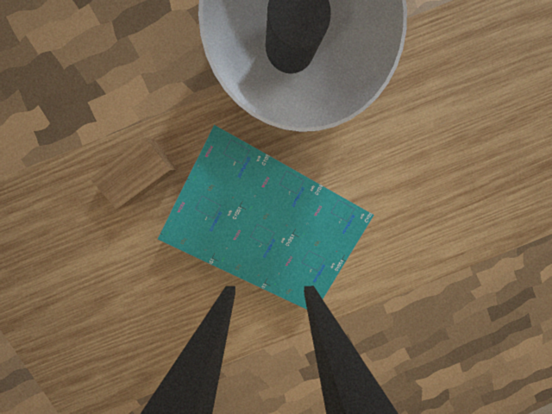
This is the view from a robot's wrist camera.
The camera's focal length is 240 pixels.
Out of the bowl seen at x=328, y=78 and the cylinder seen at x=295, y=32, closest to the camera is the cylinder.
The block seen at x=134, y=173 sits 0.231 meters from the camera.
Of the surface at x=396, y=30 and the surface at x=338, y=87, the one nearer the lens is the surface at x=396, y=30.
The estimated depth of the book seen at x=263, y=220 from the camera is 0.244 meters.
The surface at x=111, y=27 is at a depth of 0.228 meters.
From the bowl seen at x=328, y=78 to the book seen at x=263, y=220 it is 0.159 meters.
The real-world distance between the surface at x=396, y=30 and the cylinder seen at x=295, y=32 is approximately 0.086 meters.
